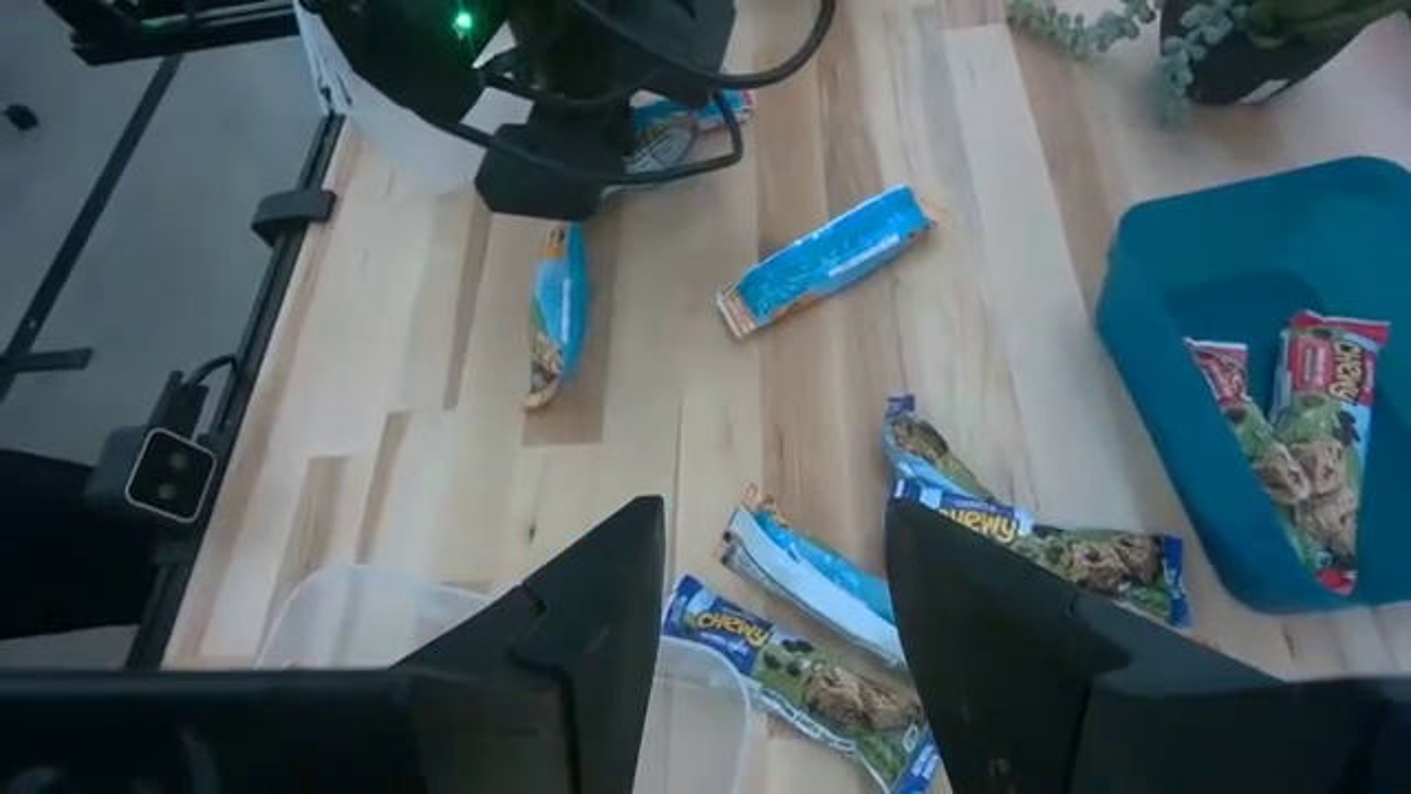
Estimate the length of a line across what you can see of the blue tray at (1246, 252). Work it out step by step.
Real size: about 19.2 cm
Edges: (1253, 181), (1253, 607)
Apparent size = 607 - 181 = 426 px
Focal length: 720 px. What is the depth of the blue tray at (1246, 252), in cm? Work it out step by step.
Depth = focal length * real size / apparent size = 720 * 19.2 / 426 = 32.5 cm
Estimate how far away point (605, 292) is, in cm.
44.0
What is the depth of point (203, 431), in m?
0.427
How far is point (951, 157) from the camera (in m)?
0.444
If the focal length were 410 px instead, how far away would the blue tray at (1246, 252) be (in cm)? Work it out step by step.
Depth = focal length * real size / apparent size = 410 * 19.2 / 426 = 18.5 cm
